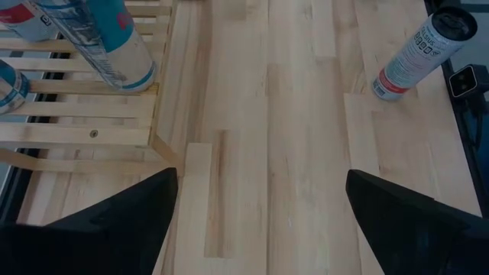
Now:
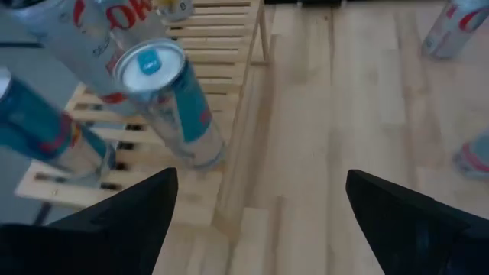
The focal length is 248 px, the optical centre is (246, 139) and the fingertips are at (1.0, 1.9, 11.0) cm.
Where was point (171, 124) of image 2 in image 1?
[87, 32]
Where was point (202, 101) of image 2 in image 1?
[120, 4]
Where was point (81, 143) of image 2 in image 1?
out of view
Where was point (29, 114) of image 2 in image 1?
out of view
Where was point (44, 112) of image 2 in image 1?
out of view
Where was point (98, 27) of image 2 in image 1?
out of view
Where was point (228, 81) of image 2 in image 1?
[156, 3]
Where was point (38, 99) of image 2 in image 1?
out of view
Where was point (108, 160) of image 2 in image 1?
[21, 88]
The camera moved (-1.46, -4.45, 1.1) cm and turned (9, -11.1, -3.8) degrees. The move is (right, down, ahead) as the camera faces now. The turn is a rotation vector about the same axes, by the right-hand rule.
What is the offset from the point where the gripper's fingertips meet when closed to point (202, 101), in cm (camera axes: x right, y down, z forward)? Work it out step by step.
Same point in image 1: (120, 4)
Lens distortion: small
Corrected for the turn = (120, 4) rotated by (-9, 11.1, 3.8) degrees = (188, 53)
Parallax in y = 53 - 101 = -48 px
Pixels from centre = 53 - 139 = -86 px
Depth = (focal length × move down - pixels from centre × move ahead) / parallax = (248 × (-4.45) - (-86) × 1.1) / (-48) = (-1103.6 - (-94.6)) / (-48) = -1009 / (-48) = 21.0 cm
Right of the camera = (x - centre x) × depth / focal length = (202 - 246) × 21.0 / 248 = -3.7 cm
Down from the camera = (y - centre y) × depth / focal length = (101 - 139) × 21.0 / 248 = -3.2 cm
Offset = (right, down, depth) - fingertips = (-3.7, -3.2, 21.0) - (1.0, 1.9, 11.0) = (-4.7, -5.1, 10.0) cm
Between the fingers? no
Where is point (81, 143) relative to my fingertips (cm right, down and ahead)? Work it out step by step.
Same point in image 1: out of view, so can't triangulate
Estimated depth ≈ 24.4 cm
Right of the camera ≈ -16.4 cm
Down from the camera ≈ 0.4 cm
Offset = (right, down, depth) - fingertips = (-16.4, 0.4, 24.4) - (1.0, 1.9, 11.0) = (-17.4, -1.5, 13.4) cm
Between the fingers? no
